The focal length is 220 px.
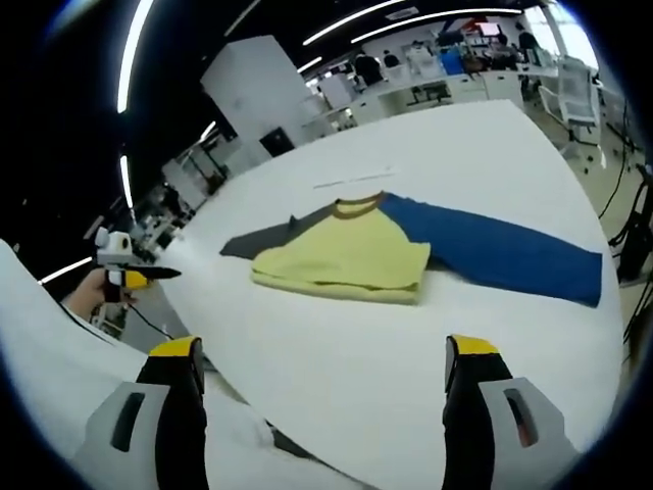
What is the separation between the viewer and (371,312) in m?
0.278

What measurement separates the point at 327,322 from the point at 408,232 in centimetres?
19.4

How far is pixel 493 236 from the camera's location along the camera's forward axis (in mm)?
244

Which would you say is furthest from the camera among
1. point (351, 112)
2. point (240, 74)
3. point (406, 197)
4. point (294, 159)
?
point (240, 74)

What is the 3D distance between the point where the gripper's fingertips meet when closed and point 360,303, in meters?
0.178

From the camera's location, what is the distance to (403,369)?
20.1cm

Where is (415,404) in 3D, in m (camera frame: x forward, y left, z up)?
(0.163, -0.096, -0.166)

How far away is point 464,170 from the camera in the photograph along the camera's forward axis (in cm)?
37.5

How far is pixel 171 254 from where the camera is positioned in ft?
4.167

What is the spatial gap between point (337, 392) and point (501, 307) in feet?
0.722

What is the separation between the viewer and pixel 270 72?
2502 millimetres

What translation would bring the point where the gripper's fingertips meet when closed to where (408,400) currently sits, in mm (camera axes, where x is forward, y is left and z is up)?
(43, -78, -108)

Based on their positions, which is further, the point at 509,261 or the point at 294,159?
the point at 294,159

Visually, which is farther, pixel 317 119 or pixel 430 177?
pixel 317 119

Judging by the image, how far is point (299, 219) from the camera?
1.875ft

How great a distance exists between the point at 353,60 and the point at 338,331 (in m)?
5.136

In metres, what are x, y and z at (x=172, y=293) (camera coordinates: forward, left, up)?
(0.729, 0.628, -0.203)

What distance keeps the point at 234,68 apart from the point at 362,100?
2171mm

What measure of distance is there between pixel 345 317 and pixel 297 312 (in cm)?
9.1

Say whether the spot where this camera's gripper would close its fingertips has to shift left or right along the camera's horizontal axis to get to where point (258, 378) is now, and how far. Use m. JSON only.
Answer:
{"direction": "left", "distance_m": 0.112}

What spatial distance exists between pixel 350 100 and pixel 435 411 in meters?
2.739

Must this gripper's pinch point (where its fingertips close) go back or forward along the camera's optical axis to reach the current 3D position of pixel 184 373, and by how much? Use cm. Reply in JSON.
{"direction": "back", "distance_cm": 6.2}

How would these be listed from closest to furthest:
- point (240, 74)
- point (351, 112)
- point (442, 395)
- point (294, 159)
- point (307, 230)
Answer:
point (442, 395) → point (307, 230) → point (294, 159) → point (351, 112) → point (240, 74)

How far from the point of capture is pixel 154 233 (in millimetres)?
4240

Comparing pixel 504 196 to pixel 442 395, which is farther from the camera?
pixel 504 196

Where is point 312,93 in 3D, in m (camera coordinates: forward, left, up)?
(2.993, 0.180, 2.549)

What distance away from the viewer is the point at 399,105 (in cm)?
236.8
